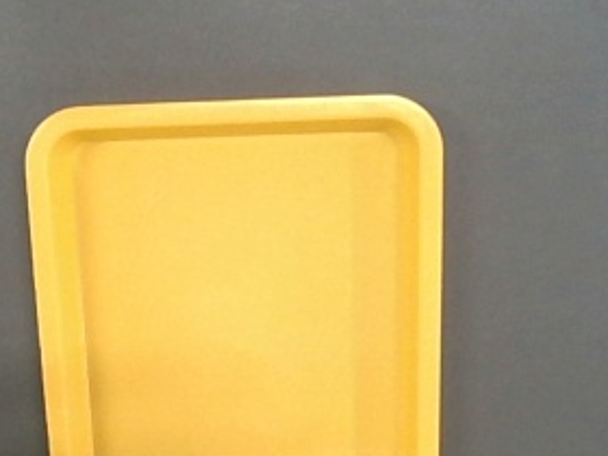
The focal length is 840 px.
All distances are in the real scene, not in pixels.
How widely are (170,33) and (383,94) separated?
14.4cm

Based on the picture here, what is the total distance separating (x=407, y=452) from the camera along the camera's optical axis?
0.586 meters

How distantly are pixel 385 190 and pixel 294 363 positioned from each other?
5.26 inches

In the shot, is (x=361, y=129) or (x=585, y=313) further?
(x=585, y=313)

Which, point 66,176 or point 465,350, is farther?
point 465,350

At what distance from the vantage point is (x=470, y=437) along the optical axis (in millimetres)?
602

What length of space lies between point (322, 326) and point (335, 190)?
0.308 feet

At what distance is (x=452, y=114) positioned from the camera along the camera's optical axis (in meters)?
0.568

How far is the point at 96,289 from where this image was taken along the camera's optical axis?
56.3 cm

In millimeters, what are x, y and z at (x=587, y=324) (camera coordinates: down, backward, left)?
(67, -597, -192)

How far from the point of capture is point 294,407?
587mm

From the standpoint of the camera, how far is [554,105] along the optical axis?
22.57 inches

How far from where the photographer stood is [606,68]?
1.879 ft

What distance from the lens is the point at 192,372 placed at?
0.577m

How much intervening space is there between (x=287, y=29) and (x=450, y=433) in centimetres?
29.9

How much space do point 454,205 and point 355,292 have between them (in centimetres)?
8.8

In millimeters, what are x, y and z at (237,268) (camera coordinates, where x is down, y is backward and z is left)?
(28, -569, 46)

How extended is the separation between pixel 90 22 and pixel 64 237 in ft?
0.462

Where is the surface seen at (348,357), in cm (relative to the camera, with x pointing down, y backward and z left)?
(9.0, -58.4, -3.0)

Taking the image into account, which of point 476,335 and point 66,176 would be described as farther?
point 476,335

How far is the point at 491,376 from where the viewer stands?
596mm
